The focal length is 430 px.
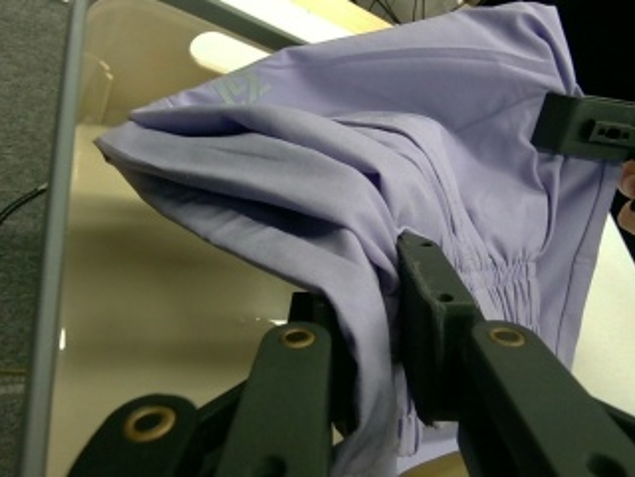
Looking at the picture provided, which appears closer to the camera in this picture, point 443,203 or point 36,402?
point 36,402

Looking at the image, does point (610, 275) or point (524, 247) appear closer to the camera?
point (524, 247)

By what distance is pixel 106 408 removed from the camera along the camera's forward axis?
0.619ft

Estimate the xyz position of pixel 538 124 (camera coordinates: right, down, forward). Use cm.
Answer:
(9.7, -5.0, 18.3)

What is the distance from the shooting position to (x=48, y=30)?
3.235 ft

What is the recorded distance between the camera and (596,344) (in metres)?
0.483

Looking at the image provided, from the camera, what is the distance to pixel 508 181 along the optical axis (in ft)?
0.649

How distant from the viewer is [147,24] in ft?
0.691

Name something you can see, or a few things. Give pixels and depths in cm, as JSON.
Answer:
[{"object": "lilac garment", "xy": [336, 199], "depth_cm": 9.5}]

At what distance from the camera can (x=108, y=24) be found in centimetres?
19.7

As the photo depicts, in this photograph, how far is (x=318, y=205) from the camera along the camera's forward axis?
9.4 centimetres

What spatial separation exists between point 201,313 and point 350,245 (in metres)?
0.159

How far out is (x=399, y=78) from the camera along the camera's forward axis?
18.0 centimetres

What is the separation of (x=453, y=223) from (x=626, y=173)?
12.4 cm

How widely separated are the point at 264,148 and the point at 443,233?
0.276ft

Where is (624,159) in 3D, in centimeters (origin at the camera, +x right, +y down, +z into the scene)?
(13.8, -3.5, 18.5)

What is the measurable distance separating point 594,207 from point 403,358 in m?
0.164

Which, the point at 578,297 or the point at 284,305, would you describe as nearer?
the point at 578,297
